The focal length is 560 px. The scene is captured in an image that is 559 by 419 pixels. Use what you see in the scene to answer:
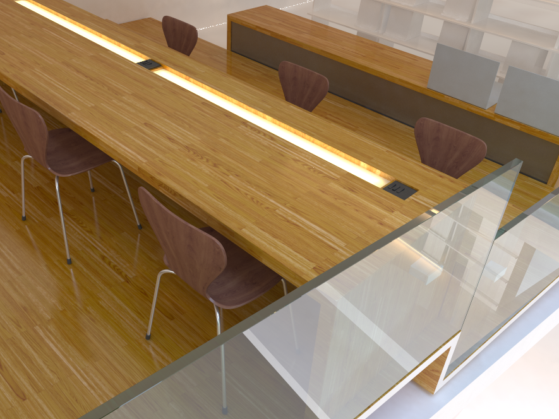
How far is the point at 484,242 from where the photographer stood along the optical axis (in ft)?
6.17

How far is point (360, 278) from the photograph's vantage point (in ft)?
4.50

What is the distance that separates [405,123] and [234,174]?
2.74m

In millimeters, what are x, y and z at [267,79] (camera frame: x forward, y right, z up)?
(4858, -105, 1127)

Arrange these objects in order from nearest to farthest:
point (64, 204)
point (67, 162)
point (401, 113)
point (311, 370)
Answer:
point (311, 370)
point (67, 162)
point (64, 204)
point (401, 113)

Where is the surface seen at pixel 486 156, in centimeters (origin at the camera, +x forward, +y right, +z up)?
(397, 145, 37)

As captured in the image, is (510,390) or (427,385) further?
(510,390)

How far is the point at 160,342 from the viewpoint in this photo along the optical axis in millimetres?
2055

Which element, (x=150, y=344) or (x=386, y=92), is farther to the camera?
(x=386, y=92)

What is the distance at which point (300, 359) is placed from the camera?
1357 mm

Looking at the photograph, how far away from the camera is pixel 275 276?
1811 millimetres

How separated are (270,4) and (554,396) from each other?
5553 mm

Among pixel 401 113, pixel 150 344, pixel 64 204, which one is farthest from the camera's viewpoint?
pixel 401 113

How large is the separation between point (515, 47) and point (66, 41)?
12.0ft

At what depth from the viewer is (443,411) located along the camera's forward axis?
2.41m

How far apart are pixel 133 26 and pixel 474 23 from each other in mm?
3328

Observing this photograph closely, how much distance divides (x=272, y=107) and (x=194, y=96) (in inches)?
13.4

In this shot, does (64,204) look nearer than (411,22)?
Yes

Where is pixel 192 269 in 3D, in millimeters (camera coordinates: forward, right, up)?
(1647, -257, -178)

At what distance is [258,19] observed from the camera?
16.8 feet

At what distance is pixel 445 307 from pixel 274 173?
745 mm

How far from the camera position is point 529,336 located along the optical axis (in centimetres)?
291

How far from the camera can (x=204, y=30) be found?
6629 millimetres
